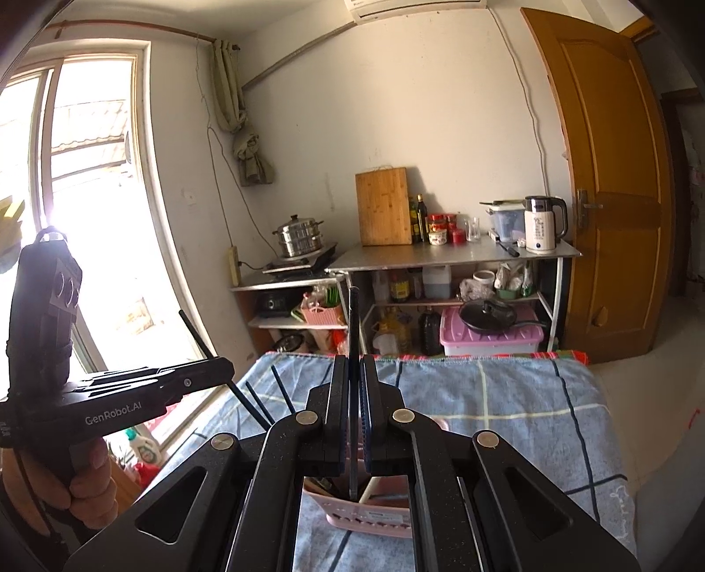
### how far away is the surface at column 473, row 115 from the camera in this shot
1.141 m

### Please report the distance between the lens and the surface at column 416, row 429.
0.070 m

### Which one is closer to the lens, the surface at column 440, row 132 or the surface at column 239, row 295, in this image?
the surface at column 440, row 132

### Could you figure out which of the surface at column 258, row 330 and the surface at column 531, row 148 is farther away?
the surface at column 258, row 330

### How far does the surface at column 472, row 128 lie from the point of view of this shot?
1.177 m

